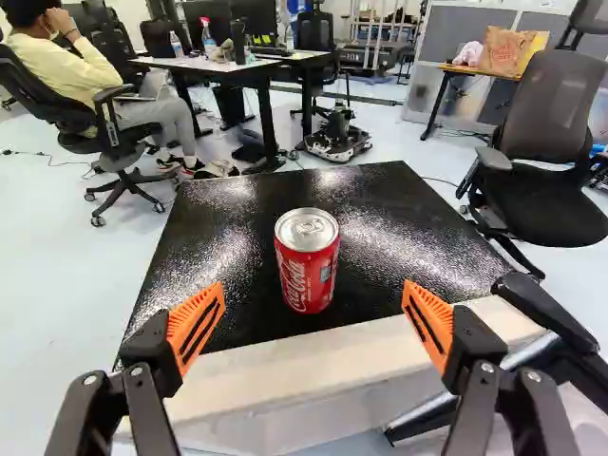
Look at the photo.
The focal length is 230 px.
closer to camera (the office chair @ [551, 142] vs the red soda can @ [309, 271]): red soda can
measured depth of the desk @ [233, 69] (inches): 55.0
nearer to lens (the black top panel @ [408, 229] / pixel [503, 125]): black top panel @ [408, 229]
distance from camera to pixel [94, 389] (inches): 3.7
